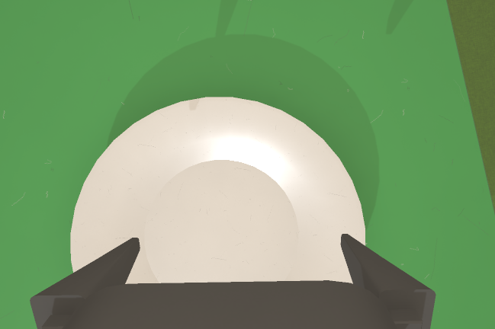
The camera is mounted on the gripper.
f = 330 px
For alignment with the spot at (x=51, y=90), the direction of travel is left.
The left/right displacement of the plate at (x=220, y=197) relative to the tool tip is 1.5 cm to the left.
To bring the jaws onto the spot at (x=9, y=183) vertically in the wrist view, the gripper should travel 0.7 cm up.
The gripper's remaining advance to be level with the plate at (x=220, y=197) is 5.2 cm.
